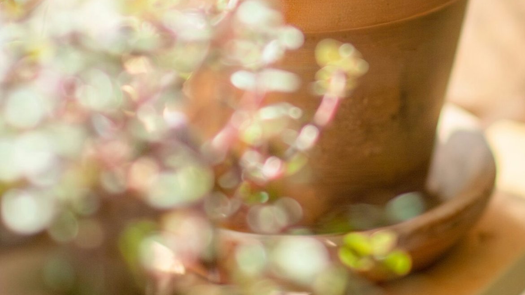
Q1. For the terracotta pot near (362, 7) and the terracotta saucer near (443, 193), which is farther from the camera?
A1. terracotta saucer

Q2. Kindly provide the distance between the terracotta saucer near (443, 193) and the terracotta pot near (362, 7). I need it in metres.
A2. 0.085

